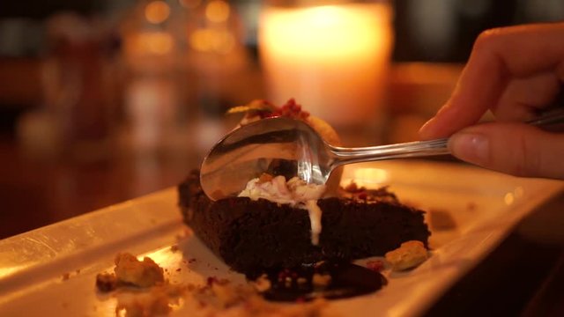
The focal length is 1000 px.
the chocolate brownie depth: 393 millimetres
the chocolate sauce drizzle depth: 356 millimetres
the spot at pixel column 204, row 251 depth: 409 millimetres
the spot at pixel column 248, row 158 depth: 402 millimetres
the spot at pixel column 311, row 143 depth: 403 millimetres
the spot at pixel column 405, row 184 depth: 504 millimetres
